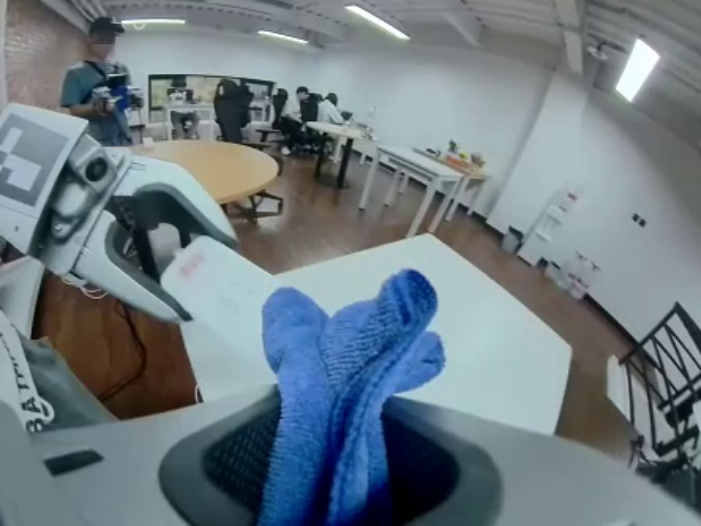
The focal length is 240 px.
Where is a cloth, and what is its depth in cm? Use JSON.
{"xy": [337, 392], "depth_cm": 8.1}
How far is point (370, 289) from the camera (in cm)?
51.5
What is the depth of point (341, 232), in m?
2.309
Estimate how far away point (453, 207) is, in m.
3.082
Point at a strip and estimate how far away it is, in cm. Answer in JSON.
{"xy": [218, 283], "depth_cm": 15.8}
